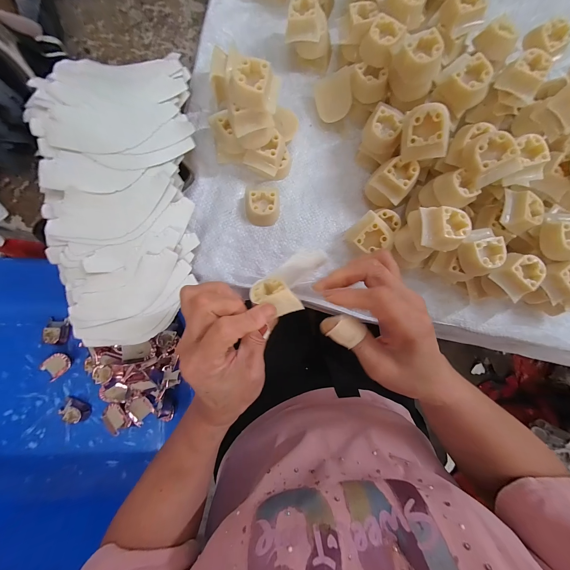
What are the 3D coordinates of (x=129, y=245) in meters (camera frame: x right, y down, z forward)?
(-0.151, -0.039, 0.238)

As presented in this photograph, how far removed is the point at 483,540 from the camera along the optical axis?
162mm

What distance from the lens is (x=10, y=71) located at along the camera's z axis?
233 millimetres

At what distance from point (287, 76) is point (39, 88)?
250 millimetres

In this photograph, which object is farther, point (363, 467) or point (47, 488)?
point (47, 488)

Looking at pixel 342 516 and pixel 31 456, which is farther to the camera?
pixel 31 456

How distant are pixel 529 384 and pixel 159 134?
1488 mm

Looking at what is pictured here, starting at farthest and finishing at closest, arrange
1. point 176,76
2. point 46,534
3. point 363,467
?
point 46,534, point 176,76, point 363,467

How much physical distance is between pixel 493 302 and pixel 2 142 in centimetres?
55.7

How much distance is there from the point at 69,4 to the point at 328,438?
57.1cm

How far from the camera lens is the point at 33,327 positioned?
49.7 centimetres

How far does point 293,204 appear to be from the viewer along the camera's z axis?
28.8 cm

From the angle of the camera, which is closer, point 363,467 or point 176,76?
point 363,467

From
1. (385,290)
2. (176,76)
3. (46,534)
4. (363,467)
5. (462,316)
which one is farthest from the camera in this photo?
(46,534)

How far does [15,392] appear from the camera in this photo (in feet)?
1.57

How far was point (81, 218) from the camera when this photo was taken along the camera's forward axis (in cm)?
23.1

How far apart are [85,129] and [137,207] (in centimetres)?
8.2

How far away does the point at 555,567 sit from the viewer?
0.543ft

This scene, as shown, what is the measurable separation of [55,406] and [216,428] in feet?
1.67

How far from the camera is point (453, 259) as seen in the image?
25.3 centimetres

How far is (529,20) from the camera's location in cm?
31.7

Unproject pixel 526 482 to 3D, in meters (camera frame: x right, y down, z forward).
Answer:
(0.201, 0.164, 0.202)

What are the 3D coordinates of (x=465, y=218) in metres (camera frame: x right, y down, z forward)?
(0.164, -0.061, 0.221)
